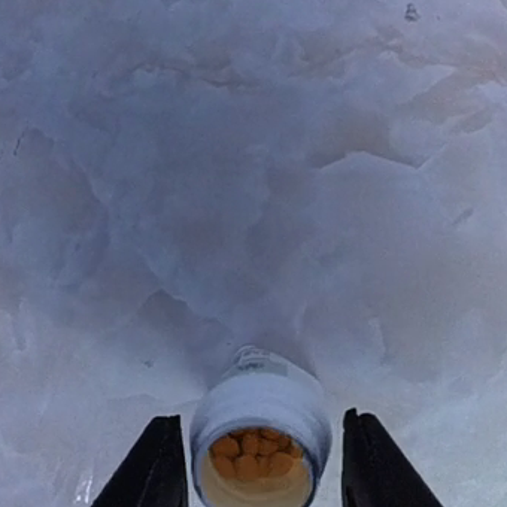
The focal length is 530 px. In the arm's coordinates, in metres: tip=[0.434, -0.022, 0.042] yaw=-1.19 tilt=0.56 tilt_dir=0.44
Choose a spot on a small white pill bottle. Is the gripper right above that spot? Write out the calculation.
Small white pill bottle: pixel (260, 430)
Where the gripper would land: (263, 437)
Error right in the picture: about -0.001 m
Error up in the picture: about 0.007 m
Picture right, in the arm's axes = (cos(yaw), sin(yaw)) = (cos(-1.19), sin(-1.19)) = (0.372, -0.928)
Picture up, in the arm's axes = (-sin(yaw), cos(yaw)) = (0.928, 0.372)
Move = error right * picture right + error up * picture up = -0.001 * (0.372, -0.928) + 0.007 * (0.928, 0.372) = (0.006, 0.004) m
Goal = tip + move = (0.434, -0.022) + (0.006, 0.004) = (0.440, -0.018) m
Distance to move = sqrt(0.006^2 + 0.004^2) = 0.007 m
Lined up (within 0.02 m)? 0.007 < 0.02, so yes
